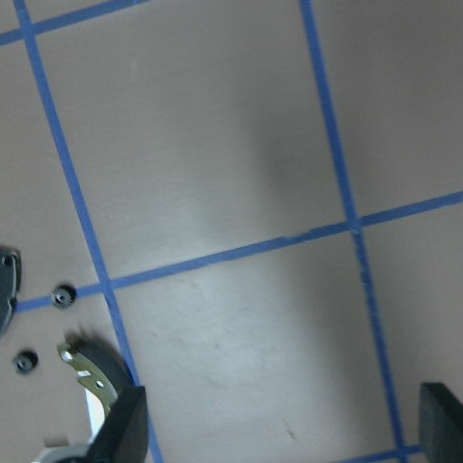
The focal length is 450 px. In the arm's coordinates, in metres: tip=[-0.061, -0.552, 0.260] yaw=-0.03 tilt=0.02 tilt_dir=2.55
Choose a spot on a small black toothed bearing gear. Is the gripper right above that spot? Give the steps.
Small black toothed bearing gear: at (64, 294)
Spot straight below the gripper: (266, 266)
Offset right in the picture ≈ -0.190 m
Offset up in the picture ≈ -0.023 m
Picture right, in the arm's axes = (cos(yaw), sin(yaw)) = (cos(-0.03), sin(-0.03)) = (1.000, -0.030)
Picture up, in the arm's axes = (-sin(yaw), cos(yaw)) = (0.030, 1.000)
Move = offset right × picture right + offset up × picture up = -0.190 × (1.000, -0.030) + (-0.023) × (0.030, 1.000) = (-0.191, -0.017) m
Goal = tip + move = (-0.061, -0.552) + (-0.191, -0.017) = (-0.252, -0.569) m
Length of the move = √((-0.191)² + (-0.017)²) = 0.192 m
Lined up (within 0.02 m)? 0.192 ≥ 0.02, so no
